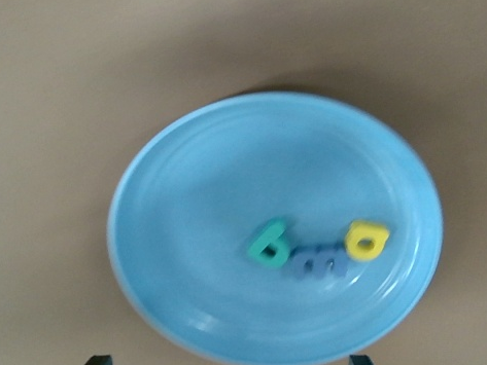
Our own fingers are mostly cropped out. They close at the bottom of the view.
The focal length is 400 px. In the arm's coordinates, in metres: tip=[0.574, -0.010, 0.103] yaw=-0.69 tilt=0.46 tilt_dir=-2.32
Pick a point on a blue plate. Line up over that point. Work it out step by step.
Blue plate: at (250, 159)
Going straight down, the gripper lands at: (244, 226)
Error right in the picture ≈ 0.005 m
Error up in the picture ≈ 0.044 m
Picture right, in the arm's axes = (cos(yaw), sin(yaw)) = (cos(-0.69), sin(-0.69)) = (0.771, -0.637)
Picture up, in the arm's axes = (-sin(yaw), cos(yaw)) = (0.637, 0.771)
Move = error right · picture right + error up · picture up = 0.005 · (0.771, -0.637) + 0.044 · (0.637, 0.771) = (0.032, 0.031) m
Goal = tip + move = (0.574, -0.010) + (0.032, 0.031) = (0.606, 0.021) m
Length of the move = √(0.032² + 0.031²) = 0.045 m
Lined up to begin with (within 0.02 m)? 0.045 ≥ 0.02, so no
